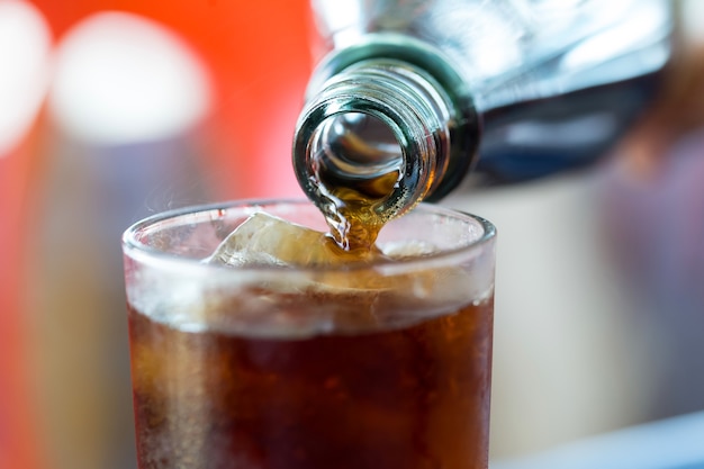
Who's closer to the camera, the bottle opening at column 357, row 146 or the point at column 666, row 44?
bottle opening at column 357, row 146
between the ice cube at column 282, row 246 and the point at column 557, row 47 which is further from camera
point at column 557, row 47
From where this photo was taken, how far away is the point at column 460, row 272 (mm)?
208
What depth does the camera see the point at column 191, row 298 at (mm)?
203
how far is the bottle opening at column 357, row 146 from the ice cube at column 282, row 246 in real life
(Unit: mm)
47
